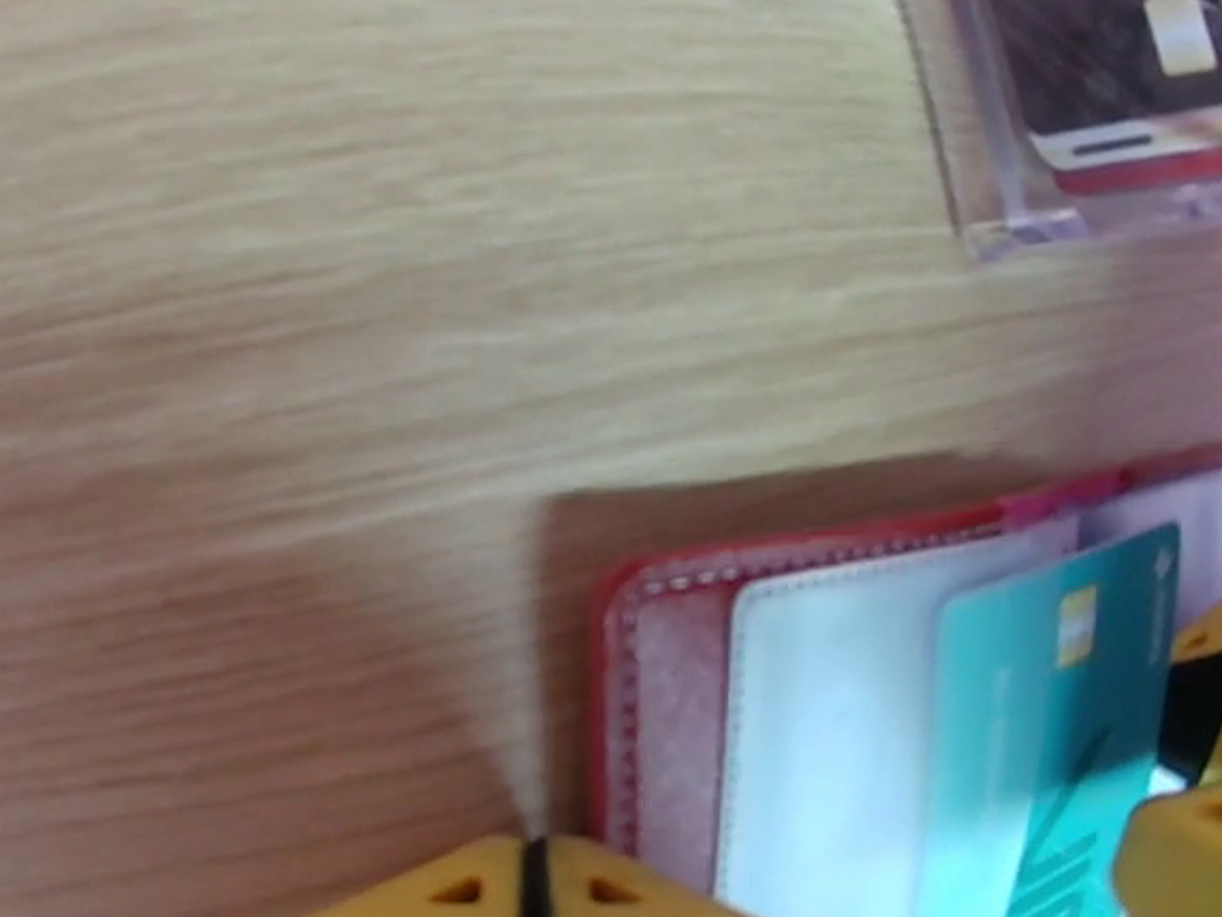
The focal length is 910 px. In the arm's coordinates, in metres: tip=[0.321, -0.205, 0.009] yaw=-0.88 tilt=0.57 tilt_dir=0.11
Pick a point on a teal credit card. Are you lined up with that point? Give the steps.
Teal credit card: pixel (1052, 657)
Spot straight below the gripper: (533, 853)
Gap right in the picture ≈ 0.070 m
Gap up in the picture ≈ 0.017 m
Picture right, in the arm's axes = (cos(yaw), sin(yaw)) = (cos(-0.88), sin(-0.88)) = (0.637, -0.771)
Picture up, in the arm's axes = (-sin(yaw), cos(yaw)) = (0.771, 0.637)
Move = gap right × picture right + gap up × picture up = 0.070 × (0.637, -0.771) + 0.017 × (0.771, 0.637) = (0.058, -0.043) m
Target = tip + move = (0.321, -0.205) + (0.058, -0.043) = (0.379, -0.248) m
Length of the move = √(0.058² + (-0.043)²) = 0.072 m
Lined up (within 0.02 m)? 0.072 ≥ 0.02, so no
